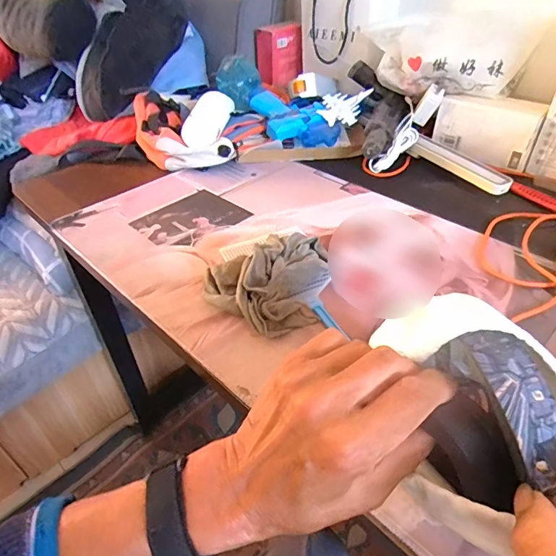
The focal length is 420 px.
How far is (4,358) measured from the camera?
841mm

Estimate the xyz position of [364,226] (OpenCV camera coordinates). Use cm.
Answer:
(12.0, -7.1, 59.0)

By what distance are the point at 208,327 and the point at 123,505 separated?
222mm

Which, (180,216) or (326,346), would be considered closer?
(326,346)

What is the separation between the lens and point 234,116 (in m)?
0.791

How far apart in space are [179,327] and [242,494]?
0.250 meters

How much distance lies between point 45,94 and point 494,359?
3.915 ft

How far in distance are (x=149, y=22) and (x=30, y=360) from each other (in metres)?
0.741

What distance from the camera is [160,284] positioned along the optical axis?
1.676 feet

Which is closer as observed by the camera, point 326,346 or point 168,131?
point 326,346

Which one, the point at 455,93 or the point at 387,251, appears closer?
the point at 387,251

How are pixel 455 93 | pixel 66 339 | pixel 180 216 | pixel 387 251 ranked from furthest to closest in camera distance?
1. pixel 66 339
2. pixel 455 93
3. pixel 180 216
4. pixel 387 251

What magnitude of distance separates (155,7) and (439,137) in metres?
0.632

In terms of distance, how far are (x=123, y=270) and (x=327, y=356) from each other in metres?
0.365

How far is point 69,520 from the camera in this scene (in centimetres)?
25.4

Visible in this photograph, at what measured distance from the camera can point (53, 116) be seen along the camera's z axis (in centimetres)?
108.0

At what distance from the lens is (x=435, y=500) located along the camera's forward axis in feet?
0.760

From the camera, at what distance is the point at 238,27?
36.40 inches

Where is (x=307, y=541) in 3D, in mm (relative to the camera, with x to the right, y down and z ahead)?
(38, 337, 536)

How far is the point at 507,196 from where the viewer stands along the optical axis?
64.2cm

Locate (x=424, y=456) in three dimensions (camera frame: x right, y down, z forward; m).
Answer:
(0.084, 0.102, 0.242)

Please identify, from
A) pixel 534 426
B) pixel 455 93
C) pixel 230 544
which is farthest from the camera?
pixel 455 93

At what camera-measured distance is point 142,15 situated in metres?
0.880
